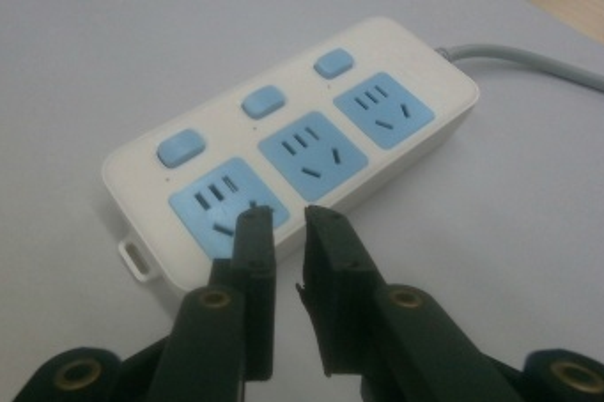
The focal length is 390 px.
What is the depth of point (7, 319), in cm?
15.1
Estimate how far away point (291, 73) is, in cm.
17.8
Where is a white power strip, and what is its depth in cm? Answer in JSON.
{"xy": [305, 137], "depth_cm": 16.1}
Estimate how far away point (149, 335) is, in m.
0.151
